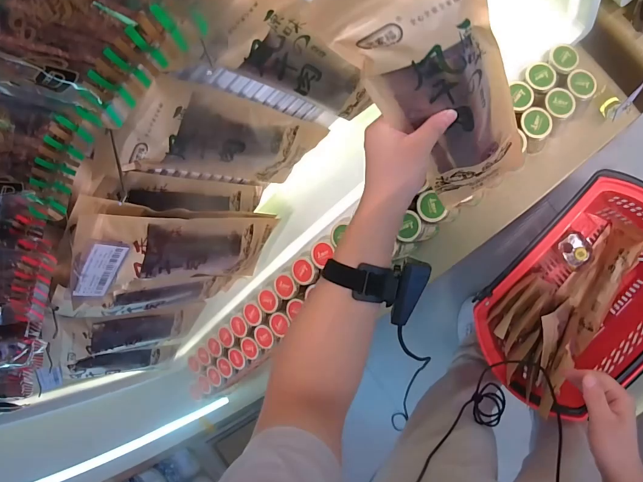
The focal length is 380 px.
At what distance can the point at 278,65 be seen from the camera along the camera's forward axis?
386 mm

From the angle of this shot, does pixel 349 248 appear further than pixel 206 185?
No

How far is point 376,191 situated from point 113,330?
56.1cm

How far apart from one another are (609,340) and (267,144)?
0.88 metres

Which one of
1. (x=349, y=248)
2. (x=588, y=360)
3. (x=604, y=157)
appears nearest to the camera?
(x=349, y=248)

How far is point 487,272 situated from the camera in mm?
1041

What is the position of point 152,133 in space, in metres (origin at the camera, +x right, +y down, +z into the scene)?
(-0.197, -0.118, 0.385)

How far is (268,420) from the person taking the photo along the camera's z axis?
326mm

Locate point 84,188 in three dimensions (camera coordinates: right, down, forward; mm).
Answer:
(-306, -61, 405)

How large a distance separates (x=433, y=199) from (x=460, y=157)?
0.17 meters

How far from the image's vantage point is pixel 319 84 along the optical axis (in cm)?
46.2

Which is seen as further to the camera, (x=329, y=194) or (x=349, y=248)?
(x=329, y=194)

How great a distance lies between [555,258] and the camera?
2.943 feet

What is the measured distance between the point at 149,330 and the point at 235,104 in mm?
521

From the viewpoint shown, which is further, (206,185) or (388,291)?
(206,185)

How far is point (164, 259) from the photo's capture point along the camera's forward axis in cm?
48.6

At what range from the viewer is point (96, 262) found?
15.35 inches

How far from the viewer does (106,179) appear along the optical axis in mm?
431

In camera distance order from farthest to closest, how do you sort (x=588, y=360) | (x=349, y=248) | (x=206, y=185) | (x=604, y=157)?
(x=604, y=157) → (x=588, y=360) → (x=206, y=185) → (x=349, y=248)

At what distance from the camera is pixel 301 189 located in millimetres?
782

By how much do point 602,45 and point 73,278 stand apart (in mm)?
986

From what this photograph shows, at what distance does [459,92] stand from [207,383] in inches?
35.79

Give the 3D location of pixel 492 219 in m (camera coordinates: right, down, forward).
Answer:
(0.345, -0.041, 0.702)
